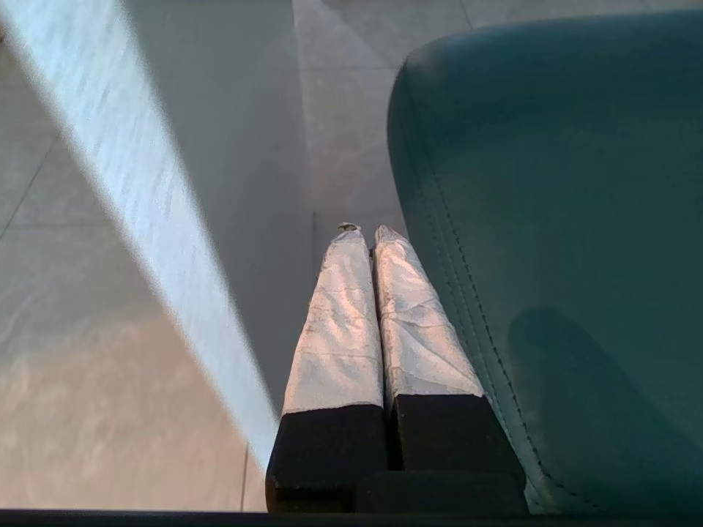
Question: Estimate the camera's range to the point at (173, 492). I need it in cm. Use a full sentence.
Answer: The point at (173, 492) appears at a camera distance of 70.4cm.

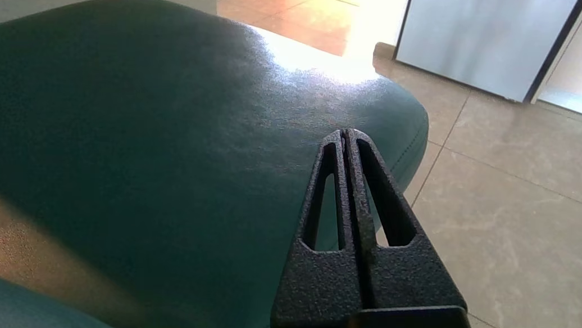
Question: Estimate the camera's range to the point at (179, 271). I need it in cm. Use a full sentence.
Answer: The point at (179, 271) appears at a camera distance of 19.3cm.

